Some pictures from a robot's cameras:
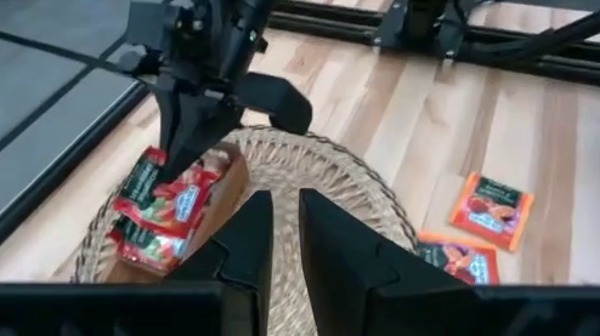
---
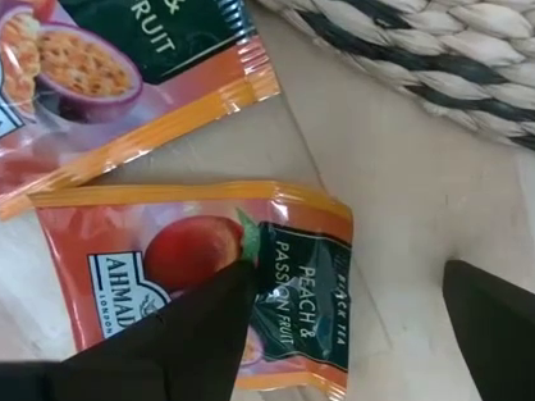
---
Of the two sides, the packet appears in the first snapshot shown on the right.
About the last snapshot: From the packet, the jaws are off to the right as seen in the photo.
